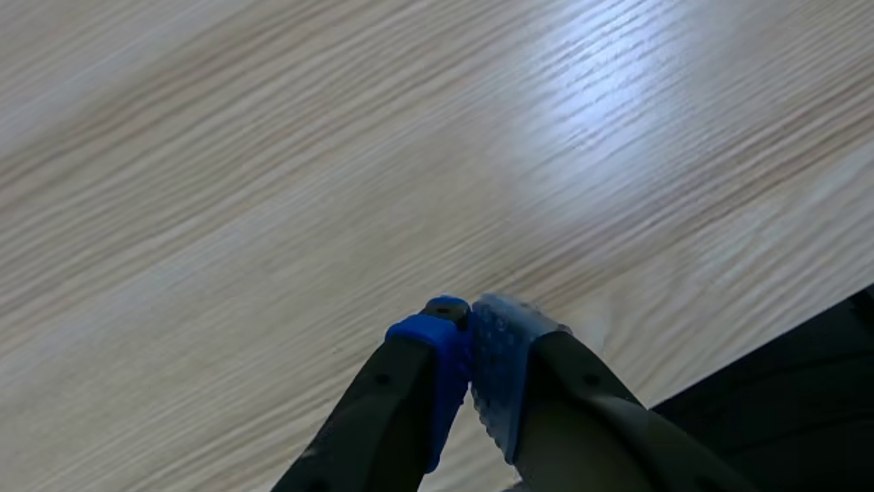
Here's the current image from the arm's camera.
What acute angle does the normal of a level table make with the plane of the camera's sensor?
69°
